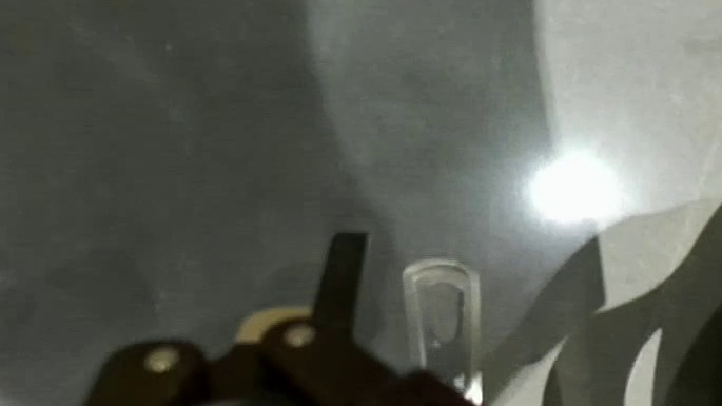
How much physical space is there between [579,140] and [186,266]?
12.6cm

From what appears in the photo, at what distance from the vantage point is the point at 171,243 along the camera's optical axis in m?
0.20

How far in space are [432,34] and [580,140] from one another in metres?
0.06

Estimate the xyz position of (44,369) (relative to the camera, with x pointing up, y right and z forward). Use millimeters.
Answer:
(-39, -74, 193)

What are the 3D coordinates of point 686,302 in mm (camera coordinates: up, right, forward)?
(-34, 110, 252)

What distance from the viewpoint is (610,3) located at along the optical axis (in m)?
0.25

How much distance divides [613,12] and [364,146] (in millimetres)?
100

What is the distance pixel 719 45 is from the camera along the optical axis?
262mm

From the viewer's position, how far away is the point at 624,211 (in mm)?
246

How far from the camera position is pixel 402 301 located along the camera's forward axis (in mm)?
220

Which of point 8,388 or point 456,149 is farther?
point 456,149

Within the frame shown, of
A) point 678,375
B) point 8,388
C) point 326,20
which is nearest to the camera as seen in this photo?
point 8,388

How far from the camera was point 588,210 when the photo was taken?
242mm

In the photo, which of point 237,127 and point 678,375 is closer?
point 237,127

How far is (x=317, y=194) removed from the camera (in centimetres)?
21.5

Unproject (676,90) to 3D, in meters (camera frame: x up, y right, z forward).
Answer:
(0.039, 0.108, 0.255)

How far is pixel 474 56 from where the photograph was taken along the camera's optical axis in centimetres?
23.2

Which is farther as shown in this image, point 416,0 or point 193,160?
point 416,0

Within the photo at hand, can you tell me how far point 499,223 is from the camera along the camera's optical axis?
0.23m

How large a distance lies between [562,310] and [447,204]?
5.1 cm

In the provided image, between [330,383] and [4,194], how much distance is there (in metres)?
0.12

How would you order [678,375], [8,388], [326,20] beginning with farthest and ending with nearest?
[678,375]
[326,20]
[8,388]

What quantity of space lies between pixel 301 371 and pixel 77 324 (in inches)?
4.19
